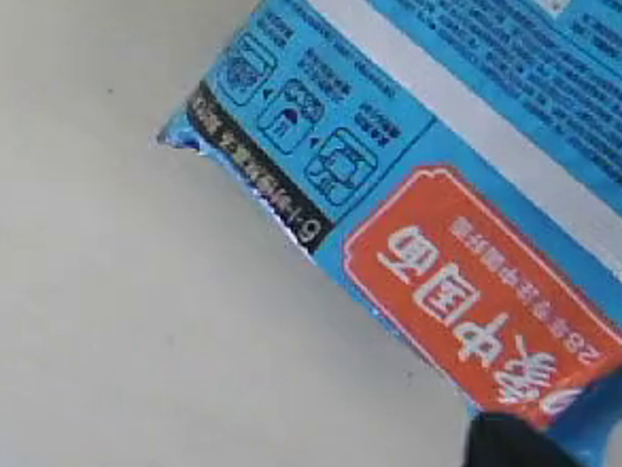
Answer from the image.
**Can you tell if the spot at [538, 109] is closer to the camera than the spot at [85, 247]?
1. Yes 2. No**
1. Yes

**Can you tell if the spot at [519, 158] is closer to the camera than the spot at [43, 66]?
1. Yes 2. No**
1. Yes

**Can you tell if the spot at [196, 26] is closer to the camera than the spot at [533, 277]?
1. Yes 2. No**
2. No

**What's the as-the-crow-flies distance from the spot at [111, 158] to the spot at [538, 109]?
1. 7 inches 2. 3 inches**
1. 7 inches

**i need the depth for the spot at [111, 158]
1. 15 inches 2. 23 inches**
1. 15 inches

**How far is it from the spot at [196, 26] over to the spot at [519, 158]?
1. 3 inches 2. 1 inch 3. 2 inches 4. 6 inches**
4. 6 inches

